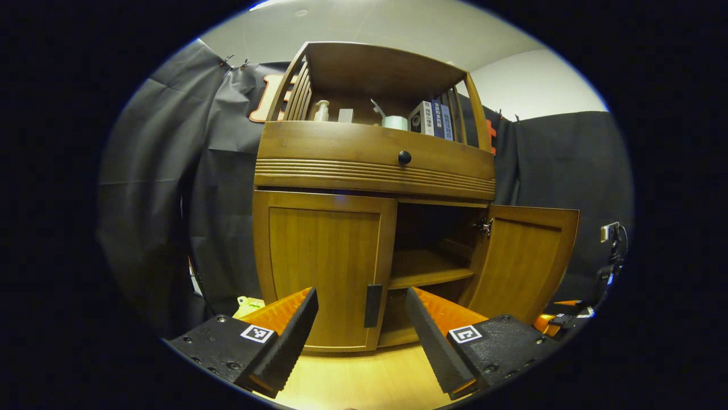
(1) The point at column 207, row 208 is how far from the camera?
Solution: 491 millimetres.
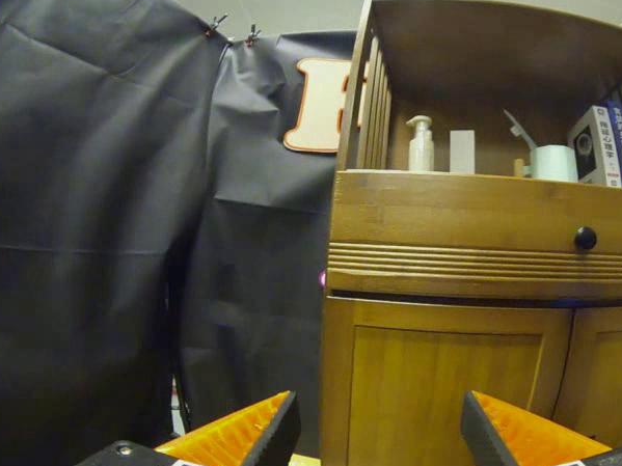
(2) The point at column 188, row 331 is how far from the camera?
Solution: 657 millimetres.
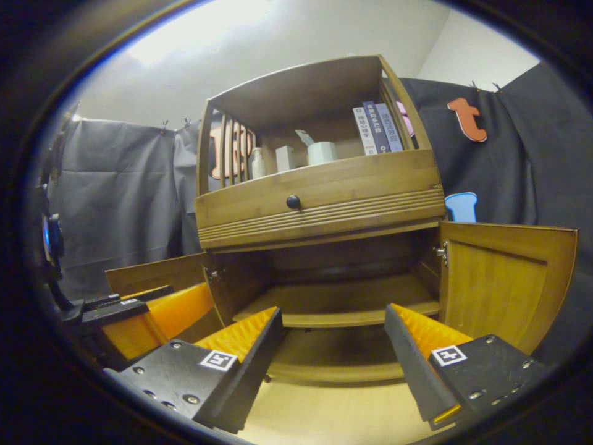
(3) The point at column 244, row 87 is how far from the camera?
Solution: 502 millimetres.
